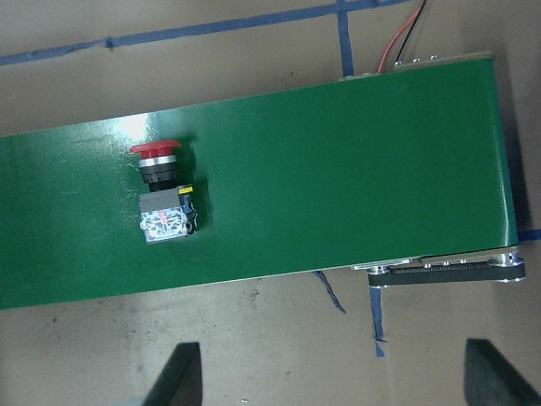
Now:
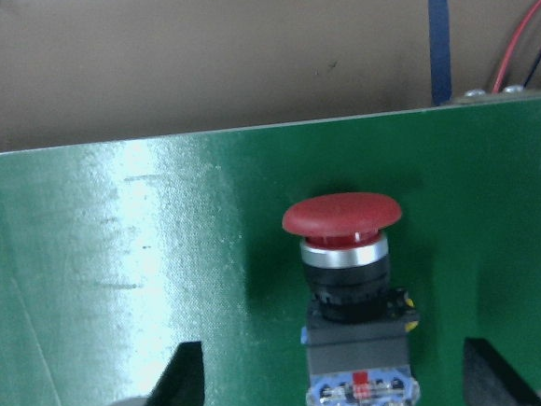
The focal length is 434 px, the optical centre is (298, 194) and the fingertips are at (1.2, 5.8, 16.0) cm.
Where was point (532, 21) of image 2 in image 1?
[396, 42]
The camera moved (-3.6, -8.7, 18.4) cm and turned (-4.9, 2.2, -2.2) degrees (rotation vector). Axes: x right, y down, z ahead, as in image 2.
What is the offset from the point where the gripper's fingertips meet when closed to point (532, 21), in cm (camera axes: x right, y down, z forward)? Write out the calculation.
Same point in image 1: (396, 42)
Lens distortion: small
Corrected for the turn = (396, 42) rotated by (4.9, -2.2, 2.2) degrees = (388, 4)
Parallax in x = 388 - 532 = -144 px
Pixels from centre = 388 - 298 = 90 px
Depth = (focal length × move right - pixels from centre × move ahead) / parallax = (434 × (-3.6) - 90 × 18.4) / (-144) = (-1562.4 - 1656) / (-144) = -3218.4 / (-144) = 22.4 cm
Right of the camera = (x - centre x) × depth / focal length = (532 - 298) × 22.4 / 434 = 12.1 cm
Down from the camera = (y - centre y) × depth / focal length = (21 - 194) × 22.4 / 434 = -8.9 cm
From the fingertips = (right, down, depth) - fingertips = (12.1, -8.9, 22.4) - (1.2, 5.8, 16.0) = (10.9, -14.7, 6.4) cm
If I closed now, would that point be between the fingertips? no
